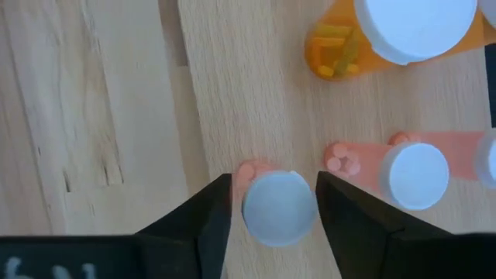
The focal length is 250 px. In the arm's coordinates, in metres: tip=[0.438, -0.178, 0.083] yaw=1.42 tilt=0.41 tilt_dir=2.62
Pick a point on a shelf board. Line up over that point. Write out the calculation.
Shelf board: at (232, 92)
Going straight down, the gripper lands at: (275, 183)
Offset right in the image ≈ -0.016 m
Offset up in the image ≈ 0.046 m
Image right, in the arm's axes = (cos(yaw), sin(yaw)) = (cos(1.42), sin(1.42)) = (0.150, 0.989)
Image up, in the arm's axes = (-sin(yaw), cos(yaw)) = (-0.989, 0.150)
Move = offset right × image right + offset up × image up = -0.016 × (0.150, 0.989) + 0.046 × (-0.989, 0.150) = (-0.048, -0.009) m
Goal = tip + move = (0.438, -0.178) + (-0.048, -0.009) = (0.390, -0.187) m
Distance to move = √((-0.048)² + (-0.009)²) = 0.049 m
Lined up before moving (within 0.02 m)? 0.049 ≥ 0.02, so no
